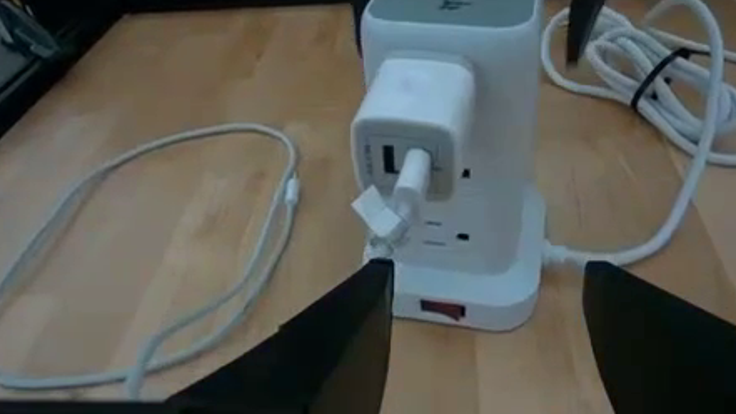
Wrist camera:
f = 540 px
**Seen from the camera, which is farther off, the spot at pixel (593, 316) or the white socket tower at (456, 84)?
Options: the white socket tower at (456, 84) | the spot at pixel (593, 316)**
the white socket tower at (456, 84)

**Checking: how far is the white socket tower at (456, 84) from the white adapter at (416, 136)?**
0.023 m

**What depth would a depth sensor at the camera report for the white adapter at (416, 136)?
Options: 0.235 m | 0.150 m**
0.150 m

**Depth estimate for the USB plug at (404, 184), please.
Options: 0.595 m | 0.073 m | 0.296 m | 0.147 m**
0.147 m

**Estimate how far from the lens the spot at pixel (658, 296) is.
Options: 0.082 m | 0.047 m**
0.082 m

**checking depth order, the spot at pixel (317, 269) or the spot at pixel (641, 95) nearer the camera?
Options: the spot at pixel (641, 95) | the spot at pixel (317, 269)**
the spot at pixel (317, 269)

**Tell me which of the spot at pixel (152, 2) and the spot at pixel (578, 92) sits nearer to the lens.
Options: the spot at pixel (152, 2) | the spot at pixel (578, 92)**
the spot at pixel (578, 92)

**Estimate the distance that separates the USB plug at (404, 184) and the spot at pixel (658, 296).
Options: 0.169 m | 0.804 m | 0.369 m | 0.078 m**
0.078 m

